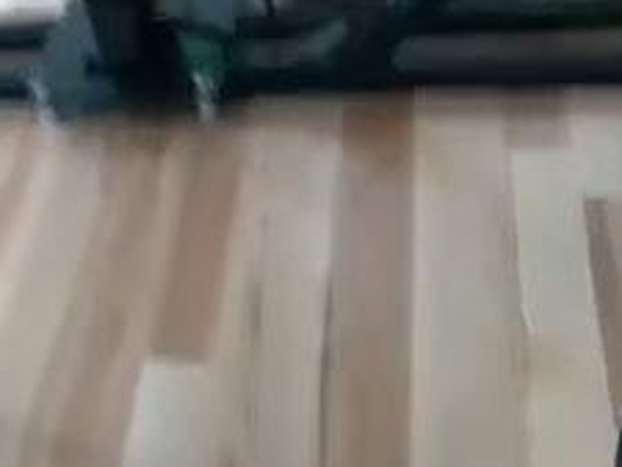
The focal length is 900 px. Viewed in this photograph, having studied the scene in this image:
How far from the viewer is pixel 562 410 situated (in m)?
0.414

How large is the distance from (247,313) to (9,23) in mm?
328

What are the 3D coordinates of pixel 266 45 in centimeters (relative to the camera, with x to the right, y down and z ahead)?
(-3.0, -11.9, 58.2)

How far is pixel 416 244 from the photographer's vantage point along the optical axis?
0.489 m

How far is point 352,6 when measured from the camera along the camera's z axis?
59.9cm

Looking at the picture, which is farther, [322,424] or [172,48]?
[172,48]

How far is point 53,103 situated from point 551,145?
12.09 inches

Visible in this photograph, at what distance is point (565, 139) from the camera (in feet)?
1.759

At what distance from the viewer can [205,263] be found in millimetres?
491

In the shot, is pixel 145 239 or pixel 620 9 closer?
pixel 145 239

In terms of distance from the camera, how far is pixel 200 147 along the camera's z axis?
0.556m

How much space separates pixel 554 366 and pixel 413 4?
0.229 m

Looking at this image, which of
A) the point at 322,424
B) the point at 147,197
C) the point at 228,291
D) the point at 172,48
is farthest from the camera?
the point at 172,48

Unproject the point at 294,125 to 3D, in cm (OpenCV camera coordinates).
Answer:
(-1.2, -6.6, 56.3)

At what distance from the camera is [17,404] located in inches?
17.12

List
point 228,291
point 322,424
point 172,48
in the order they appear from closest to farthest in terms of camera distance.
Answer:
point 322,424 < point 228,291 < point 172,48

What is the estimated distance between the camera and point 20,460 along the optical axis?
0.413 metres

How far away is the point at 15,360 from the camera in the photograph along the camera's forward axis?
45.4 cm

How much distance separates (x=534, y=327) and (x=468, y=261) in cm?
5.2

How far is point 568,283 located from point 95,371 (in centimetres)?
24.3

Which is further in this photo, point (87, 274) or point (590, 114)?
point (590, 114)

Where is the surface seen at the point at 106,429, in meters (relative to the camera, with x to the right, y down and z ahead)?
(-0.099, 0.095, 0.422)

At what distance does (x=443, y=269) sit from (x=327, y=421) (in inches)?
4.27
